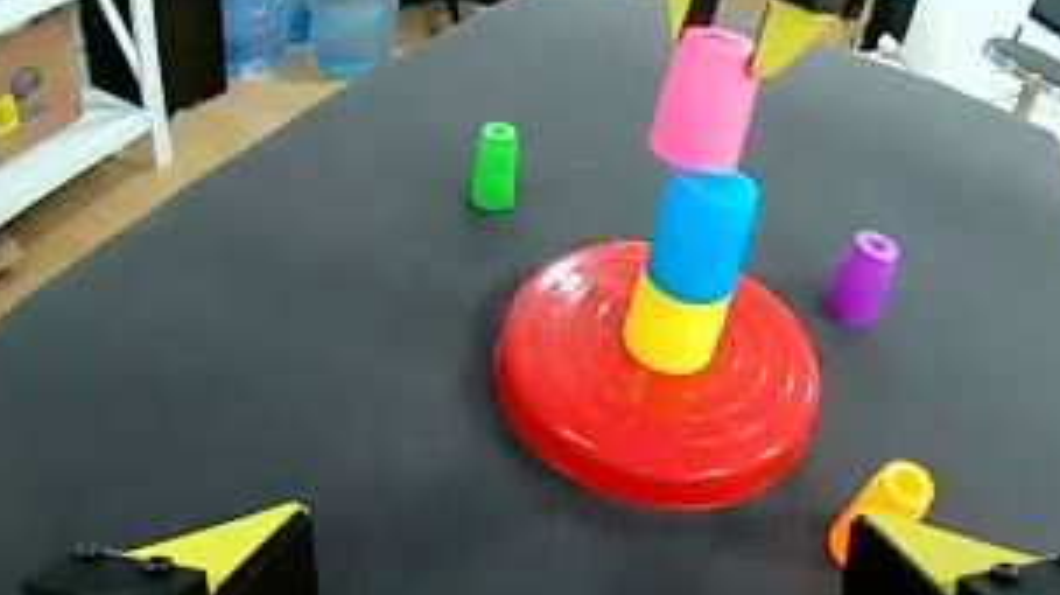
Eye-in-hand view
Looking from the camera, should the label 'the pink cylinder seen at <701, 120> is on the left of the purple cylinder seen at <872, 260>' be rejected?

no

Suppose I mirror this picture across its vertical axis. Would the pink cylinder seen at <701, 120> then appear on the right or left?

left

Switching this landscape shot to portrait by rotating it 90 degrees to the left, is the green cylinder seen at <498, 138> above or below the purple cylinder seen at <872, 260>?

below

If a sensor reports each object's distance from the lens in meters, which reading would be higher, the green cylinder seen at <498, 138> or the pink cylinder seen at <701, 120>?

the green cylinder

